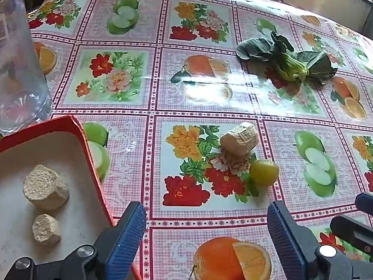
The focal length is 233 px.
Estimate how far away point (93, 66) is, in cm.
27.1
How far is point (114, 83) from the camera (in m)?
0.265
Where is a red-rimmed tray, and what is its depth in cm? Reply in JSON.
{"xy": [79, 135], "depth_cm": 18.8}
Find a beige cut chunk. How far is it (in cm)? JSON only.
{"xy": [239, 138], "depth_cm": 21.6}
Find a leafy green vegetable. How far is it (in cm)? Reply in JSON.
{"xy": [287, 59], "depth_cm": 31.1}
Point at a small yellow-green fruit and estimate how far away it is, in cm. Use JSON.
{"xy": [263, 172], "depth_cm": 20.3}
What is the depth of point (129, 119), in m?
0.238
